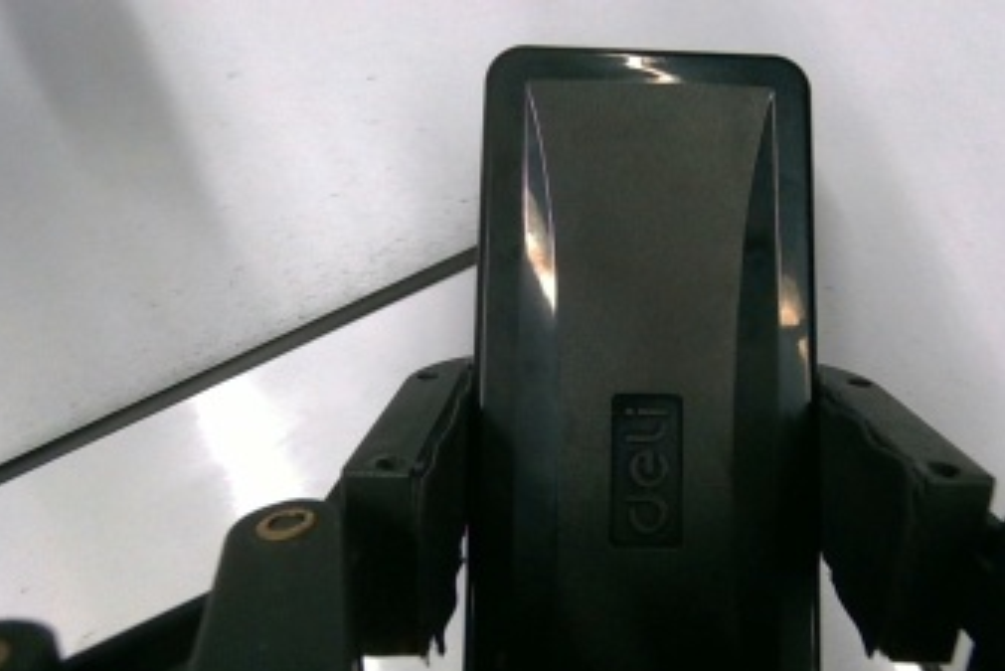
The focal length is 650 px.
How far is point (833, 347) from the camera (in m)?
0.129
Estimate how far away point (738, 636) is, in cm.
7.7
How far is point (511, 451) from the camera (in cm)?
7.9
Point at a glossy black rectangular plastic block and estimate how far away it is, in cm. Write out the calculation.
Pixel: (642, 508)
Edge pixels: (478, 381), (809, 381)
Apparent size = 809 − 478 = 331 px
Actual size ≈ 4.2 cm
Distance from the camera = focal length × actual size / apparent size = 650 × 4.2 / 331 = 8.2 cm
